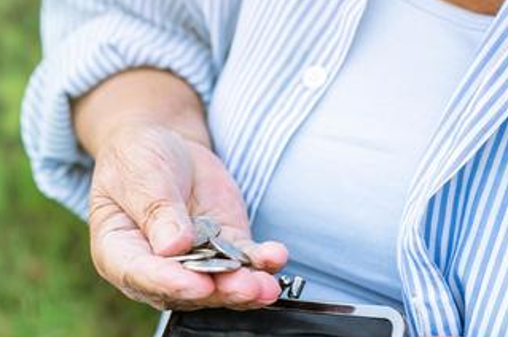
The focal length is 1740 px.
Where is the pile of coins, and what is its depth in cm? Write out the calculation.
Pixel: (211, 250)
Opposite edges: (195, 240), (249, 264)
Size in pixels = sqrt((249 - 195)**2 + (264 - 240)**2) = 59 px
True size ~ 2.6 cm
Depth = focal length * true size / size in pixels = 1740 * 2.6 / 59 = 76.7 cm
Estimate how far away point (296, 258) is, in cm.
85.8
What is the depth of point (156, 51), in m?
0.927
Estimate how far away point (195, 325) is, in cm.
79.5
